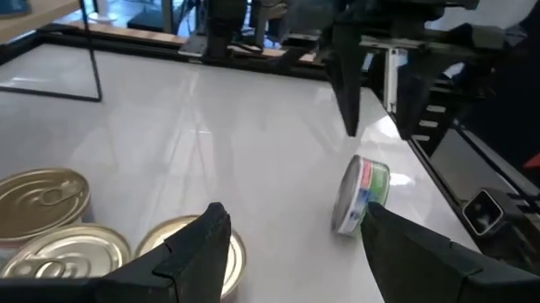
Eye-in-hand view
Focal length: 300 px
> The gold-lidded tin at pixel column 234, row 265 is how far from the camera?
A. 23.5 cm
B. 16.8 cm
A
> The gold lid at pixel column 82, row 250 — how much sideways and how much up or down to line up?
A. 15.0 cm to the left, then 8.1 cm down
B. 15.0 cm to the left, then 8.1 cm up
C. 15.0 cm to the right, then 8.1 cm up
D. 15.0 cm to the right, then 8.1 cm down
A
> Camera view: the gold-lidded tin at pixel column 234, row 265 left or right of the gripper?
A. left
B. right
A
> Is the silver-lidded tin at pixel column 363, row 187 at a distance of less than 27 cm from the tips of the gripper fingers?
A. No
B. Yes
B
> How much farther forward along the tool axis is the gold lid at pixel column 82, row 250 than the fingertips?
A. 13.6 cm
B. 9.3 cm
B
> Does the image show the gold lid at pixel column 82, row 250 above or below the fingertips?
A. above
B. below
B
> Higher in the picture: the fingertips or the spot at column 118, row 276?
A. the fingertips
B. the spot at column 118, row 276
A
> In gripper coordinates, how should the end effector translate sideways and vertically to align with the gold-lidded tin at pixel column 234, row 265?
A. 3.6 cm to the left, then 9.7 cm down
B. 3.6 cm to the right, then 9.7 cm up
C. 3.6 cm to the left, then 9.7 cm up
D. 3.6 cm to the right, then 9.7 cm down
A
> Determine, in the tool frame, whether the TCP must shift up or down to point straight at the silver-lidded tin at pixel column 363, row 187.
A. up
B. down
B
